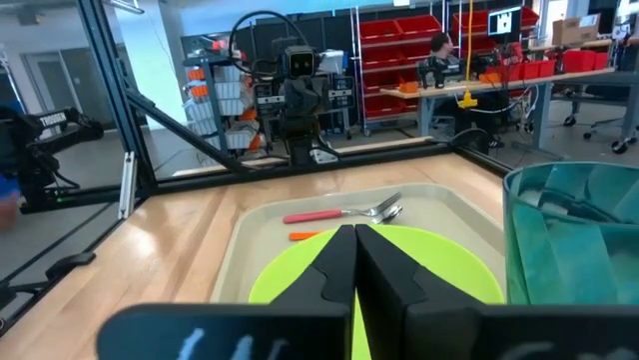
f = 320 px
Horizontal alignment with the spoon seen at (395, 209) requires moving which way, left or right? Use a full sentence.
Relative to the end effector, the spoon seen at (395, 209) falls on the right.
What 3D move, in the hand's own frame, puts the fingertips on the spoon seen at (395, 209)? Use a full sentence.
Using the gripper's own axes, the move from the fingertips to the spoon seen at (395, 209) is 10.6 cm to the right, 16.4 cm down and 36.3 cm forward.
